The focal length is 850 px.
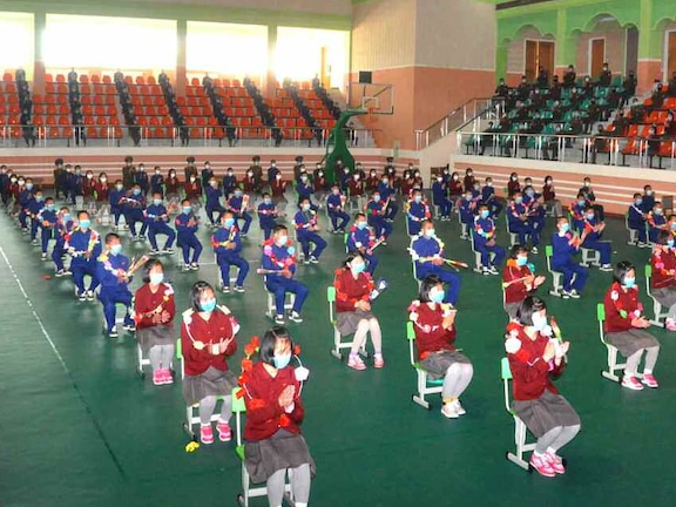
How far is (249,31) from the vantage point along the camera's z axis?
41.3 metres

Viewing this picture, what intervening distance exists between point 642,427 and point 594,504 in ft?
6.83

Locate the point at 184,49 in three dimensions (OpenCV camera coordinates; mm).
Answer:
(-6899, -9167, 38403)

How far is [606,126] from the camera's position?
3048 centimetres

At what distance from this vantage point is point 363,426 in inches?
342

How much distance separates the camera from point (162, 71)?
40.2 metres

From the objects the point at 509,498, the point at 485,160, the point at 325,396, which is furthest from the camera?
the point at 485,160

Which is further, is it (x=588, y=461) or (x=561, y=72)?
(x=561, y=72)

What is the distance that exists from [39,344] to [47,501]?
5105 millimetres

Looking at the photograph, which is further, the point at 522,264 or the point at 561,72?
the point at 561,72

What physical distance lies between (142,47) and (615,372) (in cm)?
3400

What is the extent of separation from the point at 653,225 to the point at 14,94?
88.1 feet

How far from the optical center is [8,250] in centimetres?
1908

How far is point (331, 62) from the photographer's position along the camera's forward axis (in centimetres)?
4341

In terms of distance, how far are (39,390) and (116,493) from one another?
313cm

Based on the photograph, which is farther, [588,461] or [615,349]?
[615,349]

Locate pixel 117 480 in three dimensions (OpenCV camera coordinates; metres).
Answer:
(-1.88, 1.94, 7.26)

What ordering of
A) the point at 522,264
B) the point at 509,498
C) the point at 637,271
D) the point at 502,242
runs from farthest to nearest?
the point at 502,242, the point at 637,271, the point at 522,264, the point at 509,498

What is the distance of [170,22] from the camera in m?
38.5

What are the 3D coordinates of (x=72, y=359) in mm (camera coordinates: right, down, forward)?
(-3416, 1365, 10897)

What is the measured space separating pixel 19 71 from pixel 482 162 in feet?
64.9

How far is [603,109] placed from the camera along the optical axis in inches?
1226

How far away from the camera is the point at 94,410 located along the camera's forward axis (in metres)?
9.02
